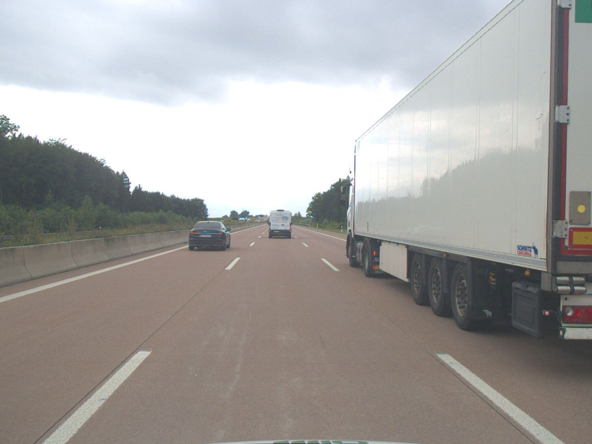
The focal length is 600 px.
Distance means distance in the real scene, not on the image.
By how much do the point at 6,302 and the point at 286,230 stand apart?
40.3m

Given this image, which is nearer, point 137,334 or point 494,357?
point 494,357

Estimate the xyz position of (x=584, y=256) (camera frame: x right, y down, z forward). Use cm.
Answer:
(252, 29, 526)

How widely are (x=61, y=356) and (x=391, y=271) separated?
995 cm

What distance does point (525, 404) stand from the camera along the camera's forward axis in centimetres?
513

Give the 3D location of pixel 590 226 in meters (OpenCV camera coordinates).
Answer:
(2.49, 0.03, 5.08)

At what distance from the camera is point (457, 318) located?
29.8 ft

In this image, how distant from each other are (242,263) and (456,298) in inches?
505

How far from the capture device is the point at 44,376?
5.90m

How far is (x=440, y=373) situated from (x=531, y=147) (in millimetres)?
2451

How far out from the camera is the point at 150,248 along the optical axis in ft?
94.6

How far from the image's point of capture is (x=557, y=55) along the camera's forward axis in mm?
5755

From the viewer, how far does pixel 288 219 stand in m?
51.0

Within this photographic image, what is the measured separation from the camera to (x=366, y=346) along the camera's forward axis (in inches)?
295

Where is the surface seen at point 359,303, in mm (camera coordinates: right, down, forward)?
(1214, 1474, 11379)

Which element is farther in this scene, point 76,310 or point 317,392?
point 76,310

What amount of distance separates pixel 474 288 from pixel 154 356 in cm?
438

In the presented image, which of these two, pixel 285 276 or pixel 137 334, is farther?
pixel 285 276

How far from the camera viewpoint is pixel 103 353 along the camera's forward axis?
6.90 metres

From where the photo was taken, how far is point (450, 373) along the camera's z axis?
6214 millimetres

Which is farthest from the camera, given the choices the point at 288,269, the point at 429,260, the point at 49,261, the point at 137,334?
the point at 288,269

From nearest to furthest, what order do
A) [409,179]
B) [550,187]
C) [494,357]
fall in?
[550,187], [494,357], [409,179]

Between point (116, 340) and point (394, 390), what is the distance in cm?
375
